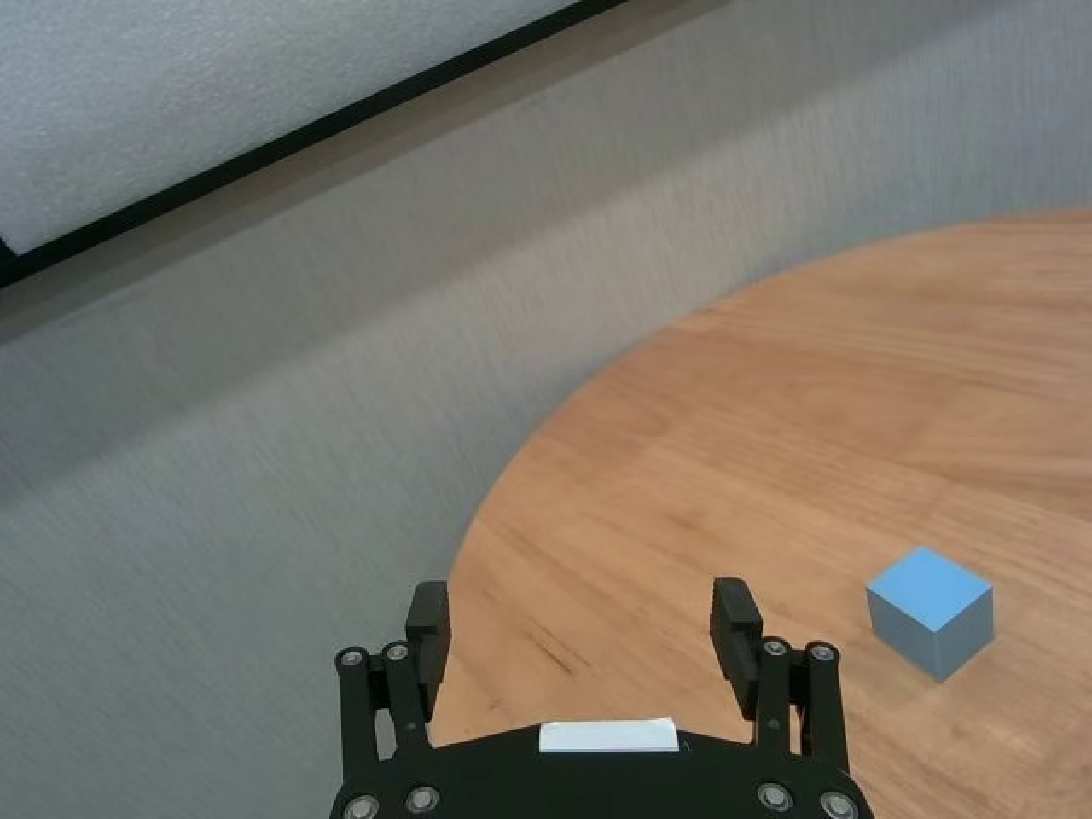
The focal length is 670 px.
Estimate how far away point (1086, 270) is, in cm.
41.3
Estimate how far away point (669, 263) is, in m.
0.546
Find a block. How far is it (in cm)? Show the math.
Pixel: (930, 609)
Opposite edges: (901, 652), (960, 566)
Apparent size = √((960 - 901)² + (652 - 566)²) = 104 px
Real size ≈ 4.0 cm
Depth = focal length × real size / apparent size = 670 × 4.0 / 104 = 25.8 cm
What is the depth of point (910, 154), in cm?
58.8
